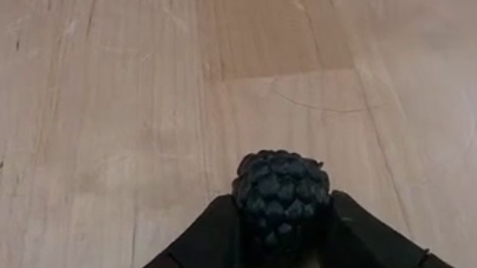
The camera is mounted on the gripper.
Prompt: What's the distance between the gripper's fingertips and the small dark bumpy berry?
Response: 0.016 m.

